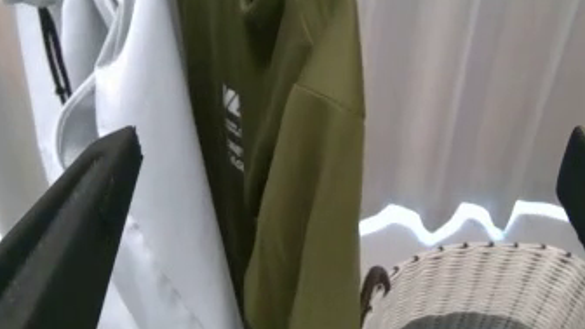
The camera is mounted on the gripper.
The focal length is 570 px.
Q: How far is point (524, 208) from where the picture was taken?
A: about 1.55 m
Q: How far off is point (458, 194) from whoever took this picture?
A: about 1.49 m
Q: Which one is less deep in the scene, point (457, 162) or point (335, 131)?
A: point (335, 131)
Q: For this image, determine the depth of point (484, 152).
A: about 1.40 m
